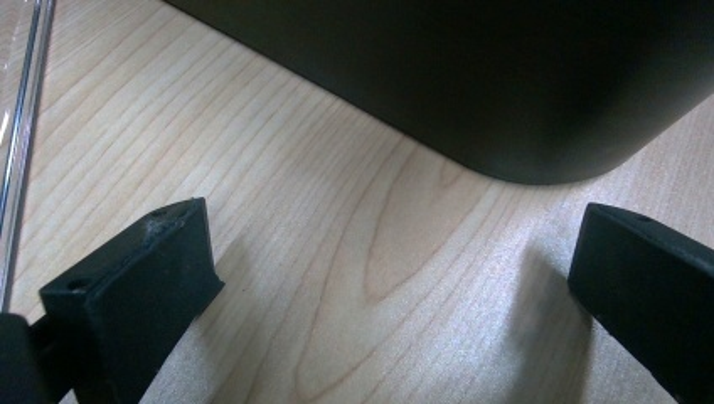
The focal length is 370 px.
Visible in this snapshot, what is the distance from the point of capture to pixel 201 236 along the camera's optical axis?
80mm

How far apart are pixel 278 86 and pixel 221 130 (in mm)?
24

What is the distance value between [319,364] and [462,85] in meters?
0.073

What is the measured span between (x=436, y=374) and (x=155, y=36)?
0.472 feet

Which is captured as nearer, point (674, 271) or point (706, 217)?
point (674, 271)

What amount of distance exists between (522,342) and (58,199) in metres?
0.132

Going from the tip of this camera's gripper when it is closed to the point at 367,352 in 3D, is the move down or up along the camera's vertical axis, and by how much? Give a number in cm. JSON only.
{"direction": "down", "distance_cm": 3.0}

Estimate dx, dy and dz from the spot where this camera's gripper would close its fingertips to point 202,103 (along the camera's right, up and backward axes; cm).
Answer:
(-6.0, 3.9, -0.6)

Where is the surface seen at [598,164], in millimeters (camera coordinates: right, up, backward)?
(64, 10, -95)

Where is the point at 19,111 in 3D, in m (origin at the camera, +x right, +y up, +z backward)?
(-0.108, 0.029, -0.117)

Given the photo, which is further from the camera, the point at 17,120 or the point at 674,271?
the point at 17,120

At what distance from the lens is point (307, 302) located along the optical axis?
3.63 inches

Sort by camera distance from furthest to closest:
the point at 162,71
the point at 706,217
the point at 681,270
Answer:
the point at 162,71 → the point at 706,217 → the point at 681,270

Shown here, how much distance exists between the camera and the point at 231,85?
0.122m

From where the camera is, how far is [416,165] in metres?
0.109

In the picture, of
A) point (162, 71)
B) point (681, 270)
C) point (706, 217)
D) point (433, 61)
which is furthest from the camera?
point (162, 71)

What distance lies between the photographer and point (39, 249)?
9.8cm

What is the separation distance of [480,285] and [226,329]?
0.065 meters

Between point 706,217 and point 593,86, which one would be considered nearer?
point 593,86

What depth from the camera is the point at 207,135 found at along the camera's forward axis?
0.372 ft

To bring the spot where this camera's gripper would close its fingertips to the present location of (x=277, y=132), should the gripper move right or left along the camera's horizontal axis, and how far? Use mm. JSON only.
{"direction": "left", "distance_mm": 35}

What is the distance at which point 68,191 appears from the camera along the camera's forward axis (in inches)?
4.15

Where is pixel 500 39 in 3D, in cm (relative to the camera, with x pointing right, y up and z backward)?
(2.8, 3.1, -6.8)

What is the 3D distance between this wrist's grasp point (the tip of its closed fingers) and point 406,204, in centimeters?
1.1

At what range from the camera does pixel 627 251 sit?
6.8cm

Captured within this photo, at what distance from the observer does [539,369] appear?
0.281ft

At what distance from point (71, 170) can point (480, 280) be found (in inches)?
4.80
